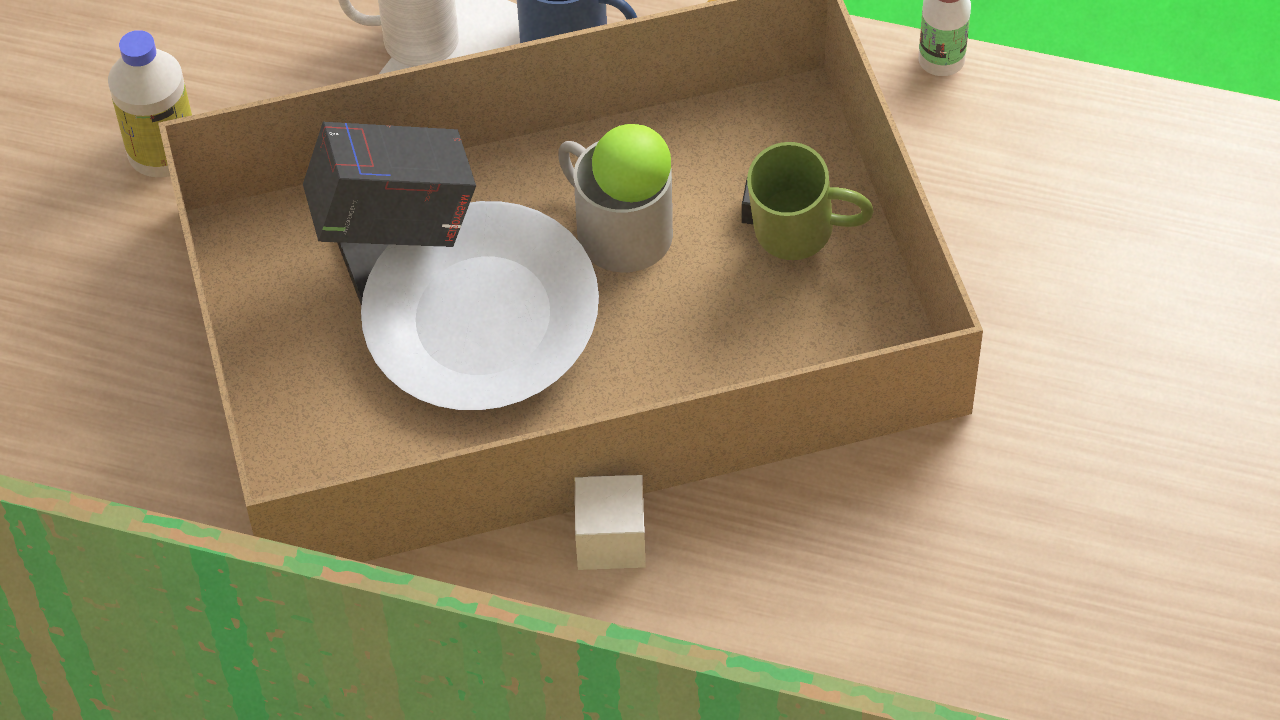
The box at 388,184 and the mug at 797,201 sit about 0.36 m from each other.
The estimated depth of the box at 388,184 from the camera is 2.35 m.
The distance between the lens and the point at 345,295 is 2.46 m.
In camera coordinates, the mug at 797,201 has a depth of 2.47 m.
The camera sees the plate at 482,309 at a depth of 2.43 m.
